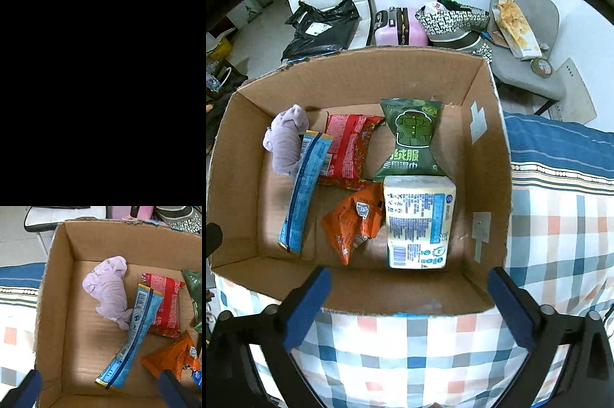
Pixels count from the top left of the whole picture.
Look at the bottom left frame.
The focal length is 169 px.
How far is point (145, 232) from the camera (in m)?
0.205
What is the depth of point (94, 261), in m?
0.290
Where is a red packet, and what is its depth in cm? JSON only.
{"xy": [166, 305], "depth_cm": 25.1}
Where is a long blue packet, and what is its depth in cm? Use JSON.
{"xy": [135, 335], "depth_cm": 22.9}
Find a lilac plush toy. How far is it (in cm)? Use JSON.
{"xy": [110, 286], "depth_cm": 23.7}
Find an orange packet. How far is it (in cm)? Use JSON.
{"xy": [173, 357], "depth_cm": 22.4}
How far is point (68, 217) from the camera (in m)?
0.674
